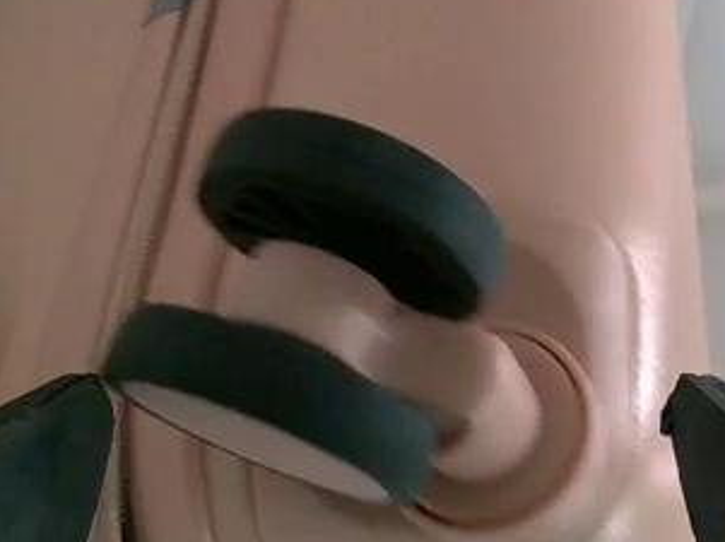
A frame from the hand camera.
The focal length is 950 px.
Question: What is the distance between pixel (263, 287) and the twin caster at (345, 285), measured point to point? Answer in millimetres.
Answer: The actual distance between pixel (263, 287) and the twin caster at (345, 285) is close to 15 mm.

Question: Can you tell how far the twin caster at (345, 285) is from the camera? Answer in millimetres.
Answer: The picture puts the twin caster at (345, 285) at a depth of 165 mm.

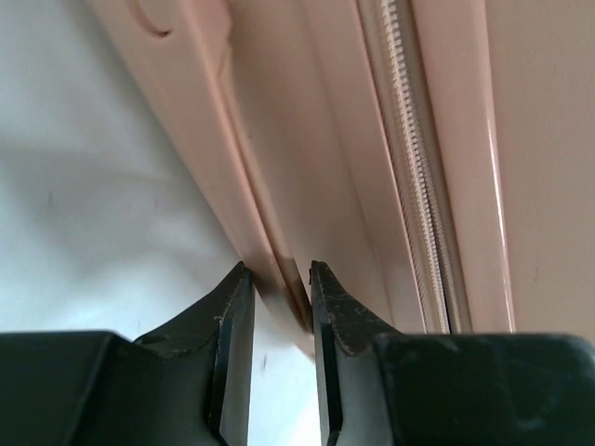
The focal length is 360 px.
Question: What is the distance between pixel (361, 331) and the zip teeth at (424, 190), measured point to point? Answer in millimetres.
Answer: The actual distance between pixel (361, 331) and the zip teeth at (424, 190) is close to 77 mm.

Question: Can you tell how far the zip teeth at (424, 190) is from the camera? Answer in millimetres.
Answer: The picture puts the zip teeth at (424, 190) at a depth of 136 mm.

